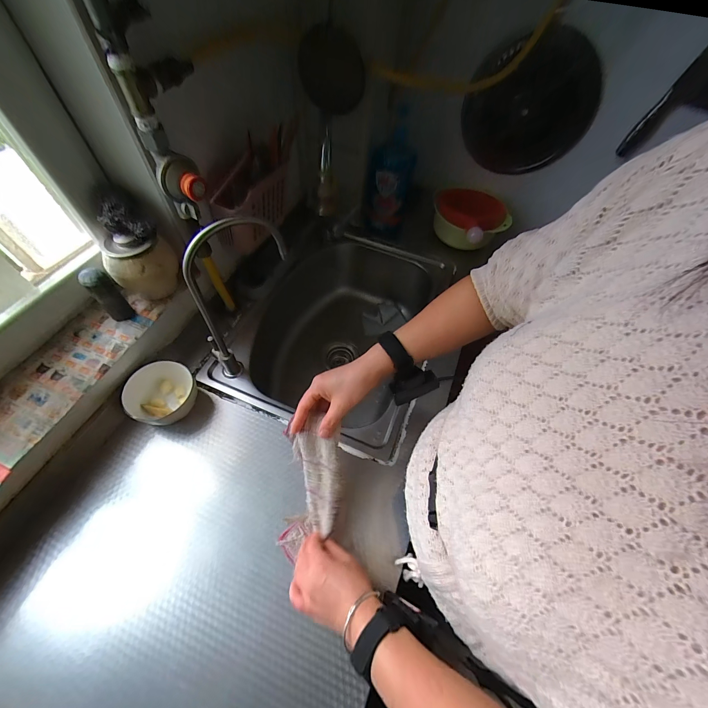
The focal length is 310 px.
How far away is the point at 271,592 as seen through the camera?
44.4 centimetres

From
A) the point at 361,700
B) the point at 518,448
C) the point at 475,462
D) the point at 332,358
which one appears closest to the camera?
the point at 518,448

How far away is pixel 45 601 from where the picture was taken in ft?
1.391

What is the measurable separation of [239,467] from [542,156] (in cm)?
102.6

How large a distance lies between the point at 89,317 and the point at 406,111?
80.3 centimetres

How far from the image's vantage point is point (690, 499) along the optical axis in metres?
0.135

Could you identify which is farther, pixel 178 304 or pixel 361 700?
pixel 178 304

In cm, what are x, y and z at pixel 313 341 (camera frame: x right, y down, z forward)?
(-12.2, -3.7, 92.7)

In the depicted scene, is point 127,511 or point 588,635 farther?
point 127,511

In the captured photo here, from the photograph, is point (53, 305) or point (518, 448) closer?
point (518, 448)

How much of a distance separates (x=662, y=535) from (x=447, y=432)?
187 millimetres

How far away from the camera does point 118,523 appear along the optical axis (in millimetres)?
475

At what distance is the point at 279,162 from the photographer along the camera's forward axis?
24.04 inches

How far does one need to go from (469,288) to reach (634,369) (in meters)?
0.256

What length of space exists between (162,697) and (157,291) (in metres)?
0.567

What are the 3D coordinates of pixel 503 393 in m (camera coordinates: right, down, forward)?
(0.121, 0.032, 0.251)

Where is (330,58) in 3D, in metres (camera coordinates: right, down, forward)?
(-0.038, -0.493, 0.515)

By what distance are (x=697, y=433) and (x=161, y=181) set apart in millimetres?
577

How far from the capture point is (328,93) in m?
0.667

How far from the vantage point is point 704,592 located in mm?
123

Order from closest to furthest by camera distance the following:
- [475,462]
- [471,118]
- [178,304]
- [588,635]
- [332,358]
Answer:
[588,635]
[475,462]
[178,304]
[471,118]
[332,358]

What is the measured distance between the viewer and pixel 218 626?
422mm

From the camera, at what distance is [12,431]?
0.432m
